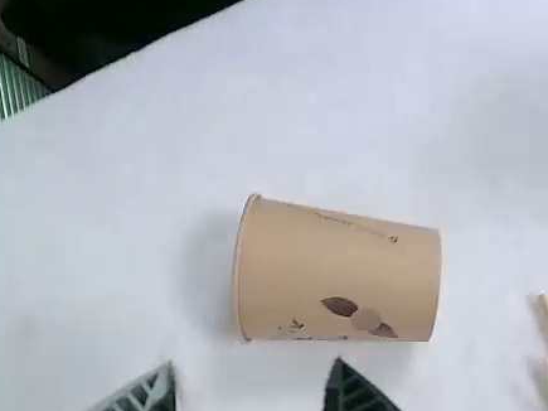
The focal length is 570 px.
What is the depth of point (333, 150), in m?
0.29
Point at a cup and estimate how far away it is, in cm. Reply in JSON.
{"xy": [338, 272], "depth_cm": 22.5}
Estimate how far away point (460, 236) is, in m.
0.26
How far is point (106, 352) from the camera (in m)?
0.31
